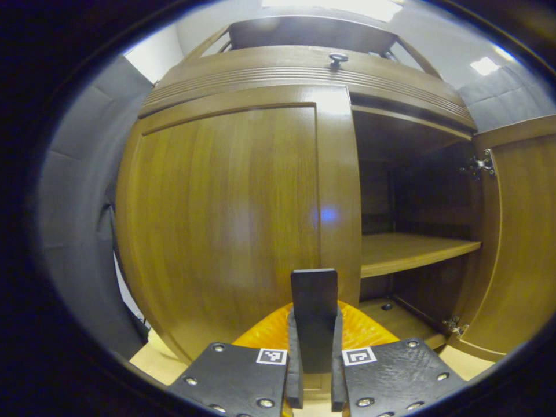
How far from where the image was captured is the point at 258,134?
0.167 m

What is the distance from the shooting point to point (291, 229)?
16.2 centimetres

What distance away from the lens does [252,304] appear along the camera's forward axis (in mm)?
161

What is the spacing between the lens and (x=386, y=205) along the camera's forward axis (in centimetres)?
51.2

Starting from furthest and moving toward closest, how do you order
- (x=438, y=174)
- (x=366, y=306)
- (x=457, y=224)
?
(x=366, y=306)
(x=438, y=174)
(x=457, y=224)

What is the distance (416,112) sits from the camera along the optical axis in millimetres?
175

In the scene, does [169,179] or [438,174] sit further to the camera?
[438,174]

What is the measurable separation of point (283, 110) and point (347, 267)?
0.185 m

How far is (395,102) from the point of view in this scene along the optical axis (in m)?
0.171

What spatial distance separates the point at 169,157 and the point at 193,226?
0.091 metres

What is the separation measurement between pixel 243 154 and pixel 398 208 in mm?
512

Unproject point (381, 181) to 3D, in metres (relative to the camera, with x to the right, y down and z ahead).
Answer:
(0.321, -0.099, 0.510)

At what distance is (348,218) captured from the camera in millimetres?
153

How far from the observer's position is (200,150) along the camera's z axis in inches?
6.70

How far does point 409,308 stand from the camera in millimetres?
369

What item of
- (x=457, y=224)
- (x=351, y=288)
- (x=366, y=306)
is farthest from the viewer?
(x=366, y=306)

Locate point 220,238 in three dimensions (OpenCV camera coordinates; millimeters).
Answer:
(-54, 32, 166)

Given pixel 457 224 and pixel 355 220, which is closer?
pixel 355 220

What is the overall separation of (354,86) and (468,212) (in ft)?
1.074

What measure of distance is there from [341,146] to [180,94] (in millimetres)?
223

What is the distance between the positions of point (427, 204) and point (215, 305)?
48.6 cm

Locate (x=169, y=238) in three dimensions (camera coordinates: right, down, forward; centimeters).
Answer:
(-11.6, 3.4, 16.9)

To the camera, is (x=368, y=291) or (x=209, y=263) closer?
(x=209, y=263)
